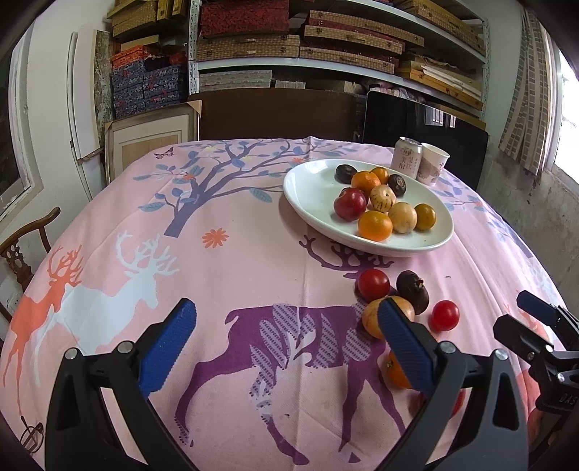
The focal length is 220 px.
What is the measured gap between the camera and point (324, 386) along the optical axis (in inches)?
5.33

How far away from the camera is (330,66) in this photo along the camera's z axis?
2.938 ft

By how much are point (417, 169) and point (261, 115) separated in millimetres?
894

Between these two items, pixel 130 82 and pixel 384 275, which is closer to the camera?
pixel 384 275

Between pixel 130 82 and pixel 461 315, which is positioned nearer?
pixel 461 315

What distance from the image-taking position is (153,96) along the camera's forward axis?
3.148 ft

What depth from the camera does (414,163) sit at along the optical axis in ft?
1.31

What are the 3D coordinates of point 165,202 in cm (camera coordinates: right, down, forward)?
(-19.1, -5.7, 31.3)

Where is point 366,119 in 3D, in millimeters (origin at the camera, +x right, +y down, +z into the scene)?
(417, -617, 979)

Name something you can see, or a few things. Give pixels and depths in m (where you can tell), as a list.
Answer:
- white oval plate (311, 192): 0.335 m
- small red tomato (445, 315): 0.157 m
- wooden chair (18, 267)
- dark fruit (413, 292): 0.163 m

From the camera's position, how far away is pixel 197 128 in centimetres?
99.0

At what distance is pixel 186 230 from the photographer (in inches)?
10.35

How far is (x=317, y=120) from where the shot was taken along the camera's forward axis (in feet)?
3.46

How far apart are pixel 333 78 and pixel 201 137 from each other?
2.740 feet

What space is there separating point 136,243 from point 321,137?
1.11 m

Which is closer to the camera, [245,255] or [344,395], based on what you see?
[344,395]

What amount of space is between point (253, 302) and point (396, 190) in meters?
0.30

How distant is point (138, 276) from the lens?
19.9 cm
